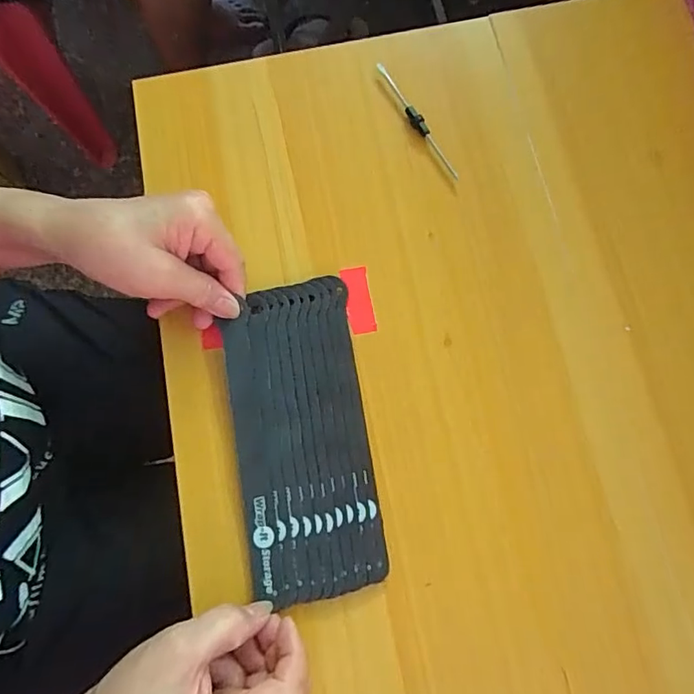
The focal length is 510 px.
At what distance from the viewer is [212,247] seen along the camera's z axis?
31.4cm

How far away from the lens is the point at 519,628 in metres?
0.327

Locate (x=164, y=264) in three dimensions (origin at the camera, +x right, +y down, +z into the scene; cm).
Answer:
(-10.7, -5.0, 30.2)

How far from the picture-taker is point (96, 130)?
2.750 feet

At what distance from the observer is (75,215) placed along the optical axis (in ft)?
0.974

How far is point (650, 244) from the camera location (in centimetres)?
37.7

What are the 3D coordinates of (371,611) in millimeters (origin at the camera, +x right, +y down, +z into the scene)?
(16, 162, 331)

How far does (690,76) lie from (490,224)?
206 mm

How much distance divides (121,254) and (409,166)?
218 millimetres

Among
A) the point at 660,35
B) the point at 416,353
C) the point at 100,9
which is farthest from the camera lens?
the point at 100,9

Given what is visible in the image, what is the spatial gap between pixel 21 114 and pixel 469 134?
1.105 m

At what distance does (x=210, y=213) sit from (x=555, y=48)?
1.046 feet

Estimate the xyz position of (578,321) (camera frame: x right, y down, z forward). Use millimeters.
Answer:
(167, -20, 367)

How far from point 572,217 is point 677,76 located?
0.479 feet

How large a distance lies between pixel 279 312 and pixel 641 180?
0.296 m

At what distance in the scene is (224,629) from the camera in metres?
0.290

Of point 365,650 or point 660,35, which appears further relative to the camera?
point 660,35

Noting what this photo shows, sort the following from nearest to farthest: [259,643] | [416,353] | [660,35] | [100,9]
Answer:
[259,643] < [416,353] < [660,35] < [100,9]

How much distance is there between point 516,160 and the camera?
395 mm

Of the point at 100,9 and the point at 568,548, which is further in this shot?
the point at 100,9

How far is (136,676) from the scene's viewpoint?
0.887 feet

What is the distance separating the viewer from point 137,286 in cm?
30.5
